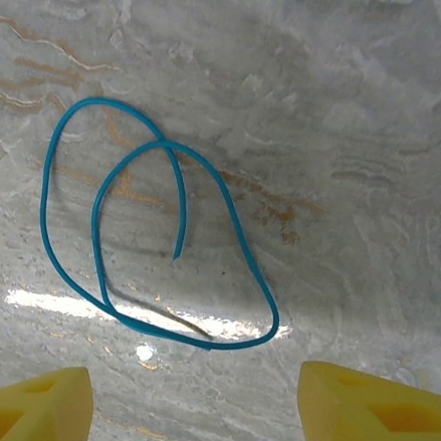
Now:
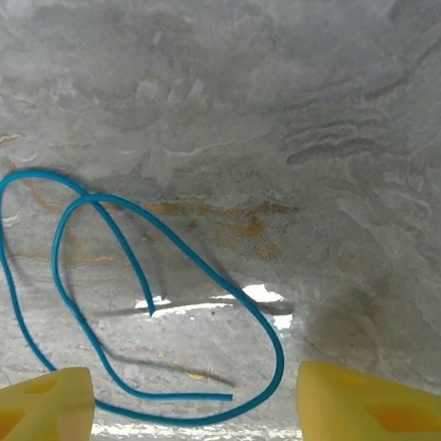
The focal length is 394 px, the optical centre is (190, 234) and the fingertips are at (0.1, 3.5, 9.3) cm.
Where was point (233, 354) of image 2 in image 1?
[224, 313]
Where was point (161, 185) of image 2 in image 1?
[229, 157]
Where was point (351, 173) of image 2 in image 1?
[370, 199]
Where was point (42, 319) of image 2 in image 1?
[53, 237]
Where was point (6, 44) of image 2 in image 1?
out of view
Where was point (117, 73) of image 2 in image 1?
[235, 60]
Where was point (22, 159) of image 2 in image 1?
[113, 90]
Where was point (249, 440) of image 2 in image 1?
[203, 392]
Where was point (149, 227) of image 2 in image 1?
[203, 187]
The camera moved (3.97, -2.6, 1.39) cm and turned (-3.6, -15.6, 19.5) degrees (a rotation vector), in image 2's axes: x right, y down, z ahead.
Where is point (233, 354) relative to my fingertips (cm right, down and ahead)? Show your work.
In image 1: (224, 313)
Lens distortion: small
Corrected for the turn = (224, 313) rotated by (3.6, 15.6, -19.5) degrees = (357, 257)
Disparity in x = 357 - 233 = 124 px
Pixels from centre = 357 - 190 = 167 px
Depth = (focal length * move right - pixels from centre * move ahead) / disparity = (394 * 3.97 - 167 * 1.39) / 124 = (1564.18 - 232.13) / 124 = 1332.05 / 124 = 10.7 cm
Right of the camera = (x - centre x) * depth / focal length = (233 - 190) * 10.7 / 394 = 1.2 cm
Down from the camera = (y - centre y) * depth / focal length = (354 - 234) * 10.7 / 394 = 3.3 cm
From the fingertips = (right, down, depth) - fingertips = (1.2, 3.3, 10.7) - (0.1, 3.5, 9.3) = (1.1, -0.2, 1.4) cm
If I closed now, would that point be between the fingertips? maybe
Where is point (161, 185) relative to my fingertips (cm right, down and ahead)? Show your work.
In image 1: (229, 157)
Lens distortion: small
Corrected for the turn = (229, 157) rotated by (3.6, 15.6, -19.5) degrees = (307, 98)
Disparity in x = 307 - 161 = 146 px
Pixels from centre = 307 - 190 = 117 px
Depth = (focal length * move right - pixels from centre * move ahead) / disparity = (394 * 3.97 - 117 * 1.39) / 146 = (1564.18 - 162.63) / 146 = 1401.55 / 146 = 9.6 cm
Right of the camera = (x - centre x) * depth / focal length = (161 - 190) * 9.6 / 394 = -0.7 cm
Down from the camera = (y - centre y) * depth / focal length = (185 - 234) * 9.6 / 394 = -1.2 cm
From the fingertips = (right, down, depth) - fingertips = (-0.7, -1.2, 9.6) - (0.1, 3.5, 9.3) = (-0.8, -4.7, 0.3) cm
If I closed now, would that point be between the fingertips? no
